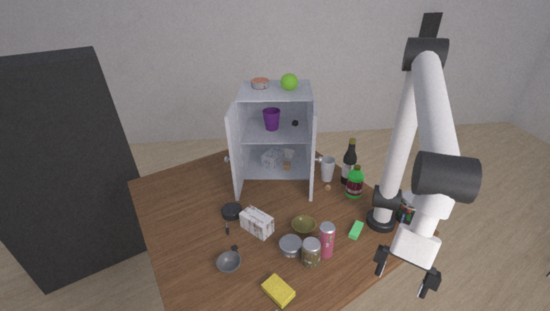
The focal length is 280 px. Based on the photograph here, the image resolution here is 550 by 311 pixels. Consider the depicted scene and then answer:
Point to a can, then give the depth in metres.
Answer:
(231, 211), 1.120 metres

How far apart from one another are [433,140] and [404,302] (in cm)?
166.2

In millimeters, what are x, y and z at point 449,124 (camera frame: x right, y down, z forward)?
(338, -60, 532)

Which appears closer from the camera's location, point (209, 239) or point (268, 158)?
point (209, 239)

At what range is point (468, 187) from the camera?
45.5cm

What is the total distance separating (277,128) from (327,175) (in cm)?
32.7

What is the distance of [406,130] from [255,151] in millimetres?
912

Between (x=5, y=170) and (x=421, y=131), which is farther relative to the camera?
(x=5, y=170)

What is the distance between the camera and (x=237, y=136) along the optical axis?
1.193 meters

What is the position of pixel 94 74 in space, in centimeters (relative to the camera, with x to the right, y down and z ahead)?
(-96.6, -43.2, 147.3)

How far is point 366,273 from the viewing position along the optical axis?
907 mm

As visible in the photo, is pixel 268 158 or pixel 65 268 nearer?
pixel 268 158

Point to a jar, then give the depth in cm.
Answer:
(310,253), 88.0 cm

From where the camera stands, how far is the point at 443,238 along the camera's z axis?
85.85 inches

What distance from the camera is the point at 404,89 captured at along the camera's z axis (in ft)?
2.477

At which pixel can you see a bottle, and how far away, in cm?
(355,183), 117.2 cm

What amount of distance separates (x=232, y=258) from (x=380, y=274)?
0.548m

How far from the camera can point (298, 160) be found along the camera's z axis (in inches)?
58.28

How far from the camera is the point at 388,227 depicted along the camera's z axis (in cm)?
102.8

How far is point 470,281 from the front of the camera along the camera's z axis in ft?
6.132
